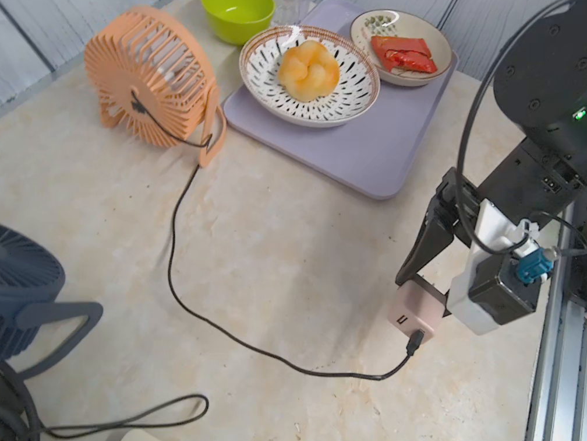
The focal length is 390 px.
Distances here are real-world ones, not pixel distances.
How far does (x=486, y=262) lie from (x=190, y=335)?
279 mm

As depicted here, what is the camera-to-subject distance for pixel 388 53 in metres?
0.620

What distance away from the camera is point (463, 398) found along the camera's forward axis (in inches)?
14.98

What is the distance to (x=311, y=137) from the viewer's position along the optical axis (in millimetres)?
541

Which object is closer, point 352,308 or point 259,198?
point 352,308

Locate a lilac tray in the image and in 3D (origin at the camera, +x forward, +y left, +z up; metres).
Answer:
(347, 156), at (0.531, -0.076, 0.079)

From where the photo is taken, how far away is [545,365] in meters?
0.406

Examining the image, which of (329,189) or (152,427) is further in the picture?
(329,189)

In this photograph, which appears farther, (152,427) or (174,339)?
(174,339)

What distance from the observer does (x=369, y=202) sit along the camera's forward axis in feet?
1.637

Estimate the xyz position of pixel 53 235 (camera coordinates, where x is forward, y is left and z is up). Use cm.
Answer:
(42.7, 25.1, -1.6)

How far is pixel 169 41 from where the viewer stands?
0.418m

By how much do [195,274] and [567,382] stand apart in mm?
416

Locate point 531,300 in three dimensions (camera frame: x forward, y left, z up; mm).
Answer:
(228, -145, -45)

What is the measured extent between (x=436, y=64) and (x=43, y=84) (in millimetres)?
575

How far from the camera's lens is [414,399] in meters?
0.375

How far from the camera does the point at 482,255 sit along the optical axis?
24.8 cm

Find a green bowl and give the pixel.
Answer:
(237, 10)

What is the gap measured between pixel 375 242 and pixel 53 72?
481mm
